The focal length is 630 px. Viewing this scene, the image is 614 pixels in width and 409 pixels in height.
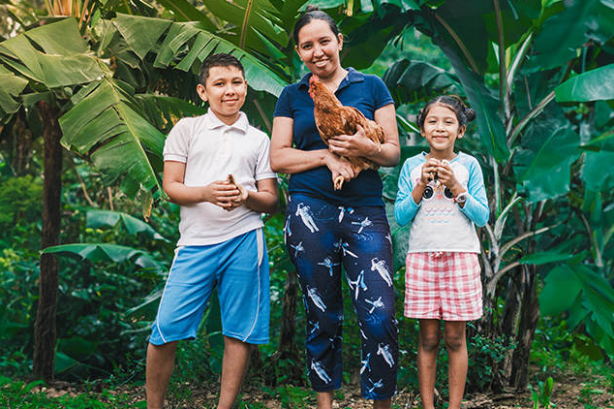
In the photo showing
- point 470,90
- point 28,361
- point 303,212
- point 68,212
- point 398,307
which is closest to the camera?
point 303,212

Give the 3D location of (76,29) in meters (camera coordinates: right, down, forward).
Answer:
(-1.46, -1.11, 3.99)

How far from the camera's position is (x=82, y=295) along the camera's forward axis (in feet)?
18.1

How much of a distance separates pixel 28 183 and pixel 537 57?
17.1 ft

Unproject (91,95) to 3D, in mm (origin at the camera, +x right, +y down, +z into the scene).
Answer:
(-1189, -602, 3484)

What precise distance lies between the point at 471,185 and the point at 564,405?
187cm

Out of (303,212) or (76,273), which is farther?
(76,273)

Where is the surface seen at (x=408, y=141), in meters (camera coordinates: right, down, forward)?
(1.39, -0.86, 8.61)

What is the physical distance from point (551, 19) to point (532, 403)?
7.92 feet

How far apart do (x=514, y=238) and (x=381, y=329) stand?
5.15 feet

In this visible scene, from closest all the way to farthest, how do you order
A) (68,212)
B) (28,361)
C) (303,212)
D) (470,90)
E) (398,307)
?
(303,212) → (470,90) → (398,307) → (28,361) → (68,212)

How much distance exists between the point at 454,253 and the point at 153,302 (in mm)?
1959

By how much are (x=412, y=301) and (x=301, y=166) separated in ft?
2.81

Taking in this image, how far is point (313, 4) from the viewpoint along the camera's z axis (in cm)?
352

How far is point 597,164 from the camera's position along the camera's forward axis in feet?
12.6

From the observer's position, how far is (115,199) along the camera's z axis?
22.8 ft

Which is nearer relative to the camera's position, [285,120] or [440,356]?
[285,120]

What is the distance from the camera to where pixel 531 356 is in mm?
4826

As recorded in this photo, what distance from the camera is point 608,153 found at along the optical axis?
385 cm

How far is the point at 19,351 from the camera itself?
563 cm

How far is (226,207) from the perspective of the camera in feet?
9.27

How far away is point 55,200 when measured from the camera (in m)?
4.77
